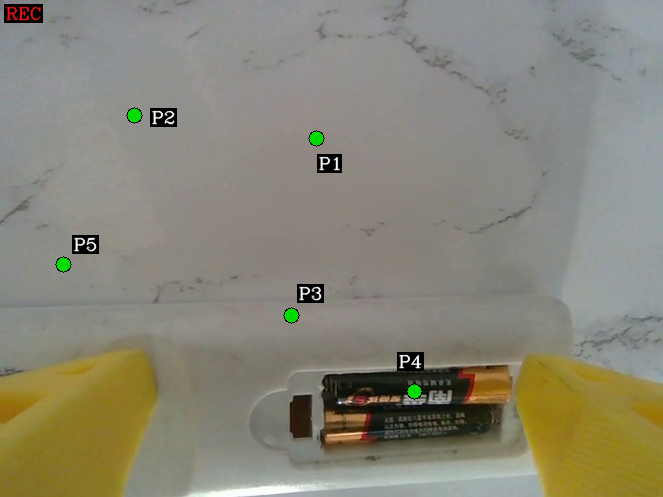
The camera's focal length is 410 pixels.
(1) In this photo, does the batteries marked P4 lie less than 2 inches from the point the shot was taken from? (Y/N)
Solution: N
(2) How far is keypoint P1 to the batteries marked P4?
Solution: around 3 inches
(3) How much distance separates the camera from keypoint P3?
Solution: around 4 inches
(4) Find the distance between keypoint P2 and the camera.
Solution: around 4 inches
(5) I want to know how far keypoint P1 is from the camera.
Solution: around 4 inches
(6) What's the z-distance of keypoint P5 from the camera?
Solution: around 4 inches
